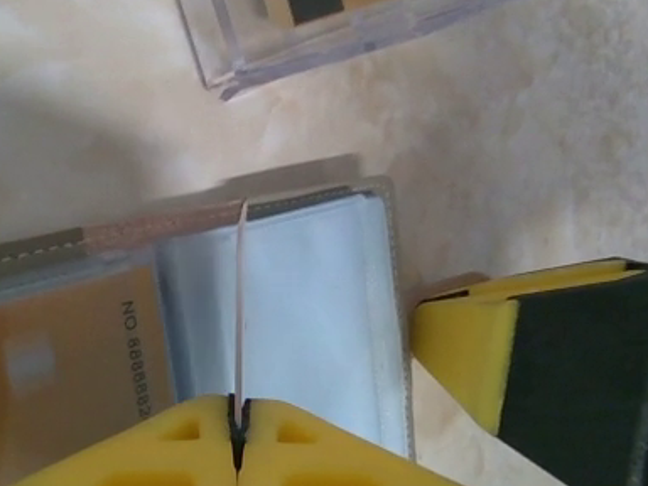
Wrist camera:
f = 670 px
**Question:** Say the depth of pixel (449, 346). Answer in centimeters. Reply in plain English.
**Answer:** The range from the camera to pixel (449, 346) is 19.5 centimeters.

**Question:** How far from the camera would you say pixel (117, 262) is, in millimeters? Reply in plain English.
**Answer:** The estimated depth of pixel (117, 262) from the camera is 131 millimeters.

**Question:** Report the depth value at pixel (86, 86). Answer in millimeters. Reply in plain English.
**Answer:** Pixel (86, 86) has a depth from the camera of 126 millimeters.

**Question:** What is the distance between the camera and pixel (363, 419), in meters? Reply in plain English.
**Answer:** The distance from the camera to pixel (363, 419) is 0.181 meters.

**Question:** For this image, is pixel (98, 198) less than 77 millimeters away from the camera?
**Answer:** No.

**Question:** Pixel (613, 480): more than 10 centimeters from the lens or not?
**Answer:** Yes.

